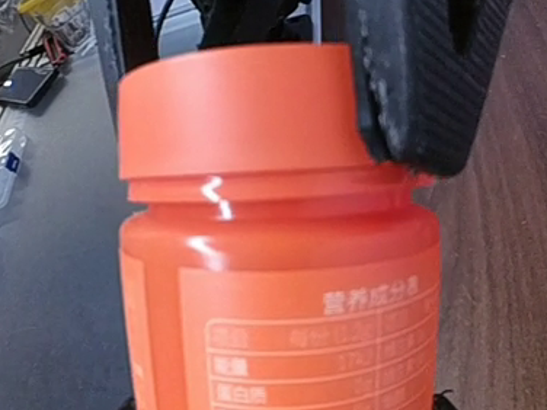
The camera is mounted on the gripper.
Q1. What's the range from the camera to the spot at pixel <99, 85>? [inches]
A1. 25 inches

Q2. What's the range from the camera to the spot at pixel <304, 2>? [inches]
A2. 22 inches

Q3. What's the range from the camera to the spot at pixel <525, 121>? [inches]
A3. 15 inches

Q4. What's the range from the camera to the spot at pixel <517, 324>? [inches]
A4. 12 inches

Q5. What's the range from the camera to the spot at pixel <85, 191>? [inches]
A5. 21 inches

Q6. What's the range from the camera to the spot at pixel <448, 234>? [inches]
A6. 14 inches

